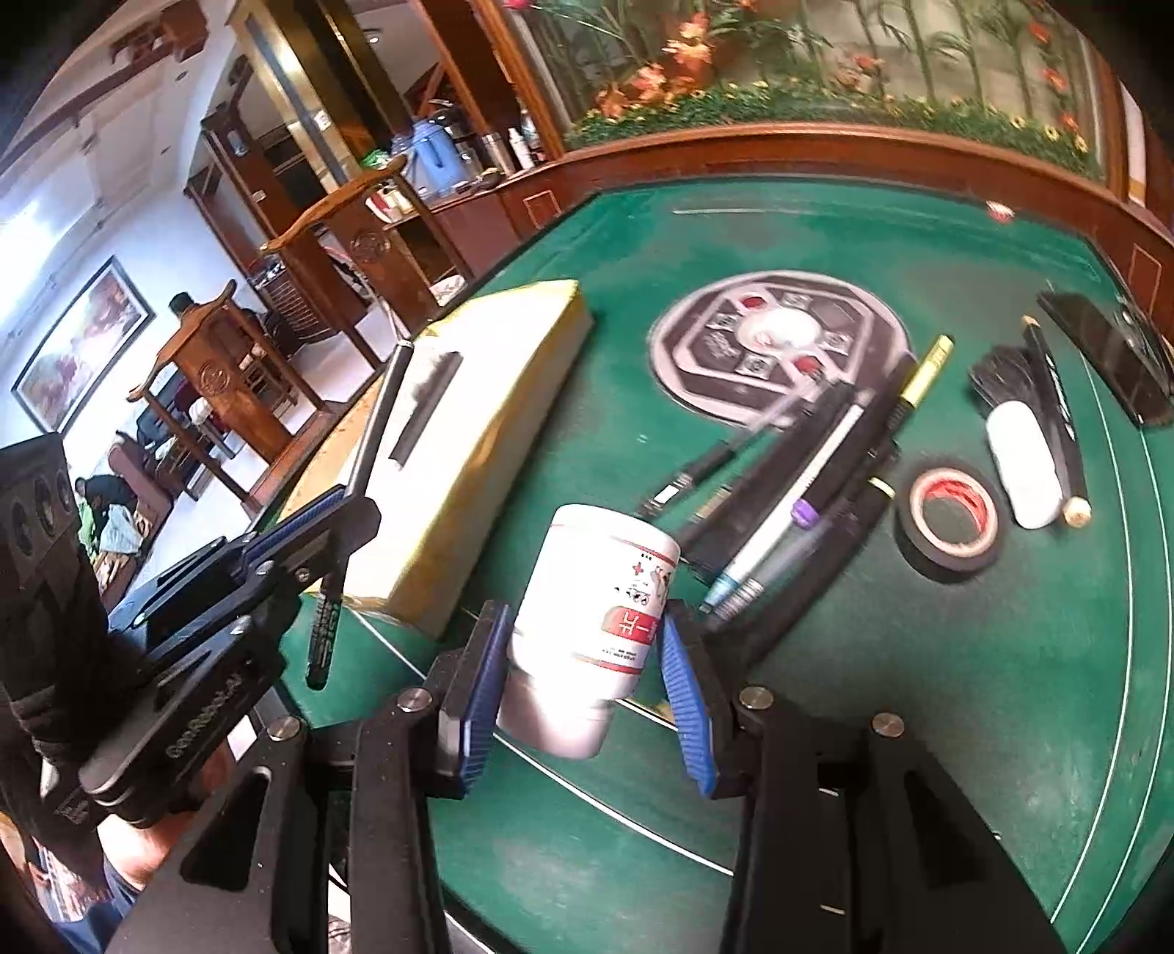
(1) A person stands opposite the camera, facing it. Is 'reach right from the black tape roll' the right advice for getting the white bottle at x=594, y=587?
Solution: yes
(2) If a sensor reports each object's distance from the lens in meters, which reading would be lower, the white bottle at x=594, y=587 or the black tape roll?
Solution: the white bottle
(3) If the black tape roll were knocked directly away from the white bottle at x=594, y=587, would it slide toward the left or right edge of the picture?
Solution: right
